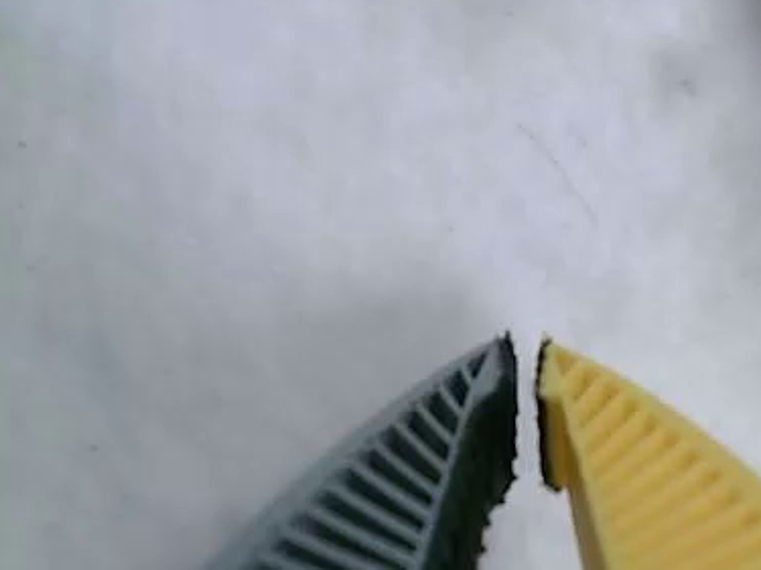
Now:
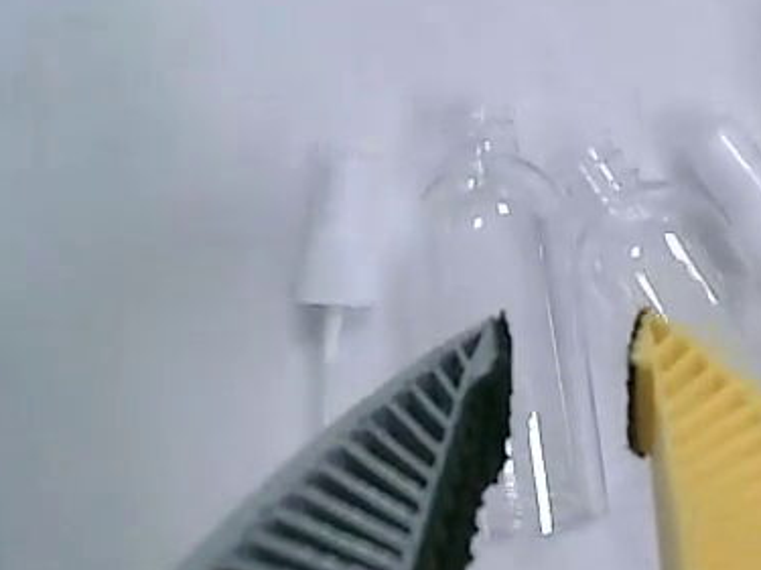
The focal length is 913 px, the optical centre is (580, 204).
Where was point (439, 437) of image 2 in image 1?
on the gripper
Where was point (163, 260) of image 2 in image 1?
out of view
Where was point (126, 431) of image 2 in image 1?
out of view
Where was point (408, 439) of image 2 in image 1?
on the gripper
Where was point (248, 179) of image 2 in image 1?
out of view
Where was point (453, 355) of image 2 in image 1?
on the gripper
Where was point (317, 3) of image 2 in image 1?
out of view
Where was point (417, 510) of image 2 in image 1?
on the gripper
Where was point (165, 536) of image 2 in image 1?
out of view
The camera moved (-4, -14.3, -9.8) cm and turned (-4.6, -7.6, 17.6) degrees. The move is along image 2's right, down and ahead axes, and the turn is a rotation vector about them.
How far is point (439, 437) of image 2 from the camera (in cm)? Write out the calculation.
Match in image 1: it moves with the camera, so can't triangulate
Estimated depth ≈ 10.8 cm
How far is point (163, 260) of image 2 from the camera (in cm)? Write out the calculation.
Match in image 1: out of view, so can't triangulate
Estimated depth ≈ 27.8 cm
